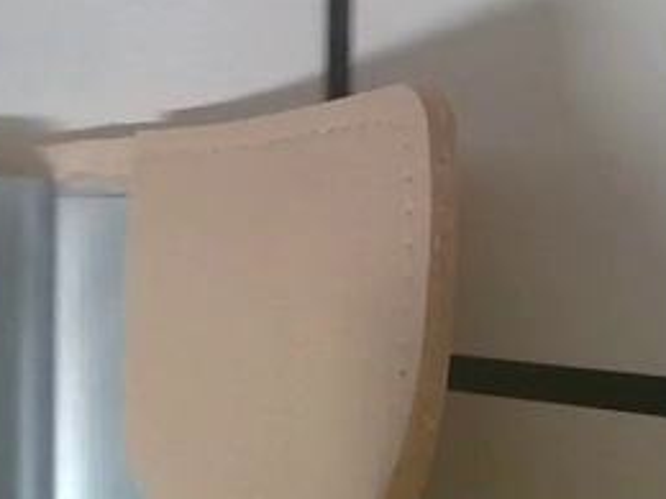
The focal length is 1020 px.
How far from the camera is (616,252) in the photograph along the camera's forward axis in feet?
0.330

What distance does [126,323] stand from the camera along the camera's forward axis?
0.436 ft

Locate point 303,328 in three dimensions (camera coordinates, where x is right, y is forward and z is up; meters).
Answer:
(-0.003, 0.110, -0.008)

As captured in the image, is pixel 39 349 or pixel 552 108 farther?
pixel 39 349

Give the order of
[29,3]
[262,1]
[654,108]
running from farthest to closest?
[29,3], [262,1], [654,108]

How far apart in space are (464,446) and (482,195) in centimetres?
2.8

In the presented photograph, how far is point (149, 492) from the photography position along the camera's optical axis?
0.422 feet

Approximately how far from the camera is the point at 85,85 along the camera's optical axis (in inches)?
5.70

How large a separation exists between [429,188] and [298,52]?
0.033 m

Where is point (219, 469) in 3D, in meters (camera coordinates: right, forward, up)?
(-0.013, 0.119, -0.026)

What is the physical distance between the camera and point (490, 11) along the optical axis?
0.352ft

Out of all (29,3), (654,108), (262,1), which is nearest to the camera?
(654,108)

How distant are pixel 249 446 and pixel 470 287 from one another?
3.1 centimetres

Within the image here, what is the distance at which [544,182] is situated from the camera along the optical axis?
0.105 metres

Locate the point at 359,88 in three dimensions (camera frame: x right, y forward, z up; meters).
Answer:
(0.003, 0.118, 0.019)

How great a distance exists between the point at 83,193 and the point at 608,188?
0.073 metres

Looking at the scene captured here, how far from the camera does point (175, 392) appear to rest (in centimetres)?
12.5

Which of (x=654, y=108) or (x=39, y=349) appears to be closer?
(x=654, y=108)

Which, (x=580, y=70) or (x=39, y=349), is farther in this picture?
(x=39, y=349)

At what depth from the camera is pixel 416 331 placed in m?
0.099

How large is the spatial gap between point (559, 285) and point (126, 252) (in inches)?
2.29

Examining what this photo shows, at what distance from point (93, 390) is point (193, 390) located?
2.2cm

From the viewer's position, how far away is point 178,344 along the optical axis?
0.125 m
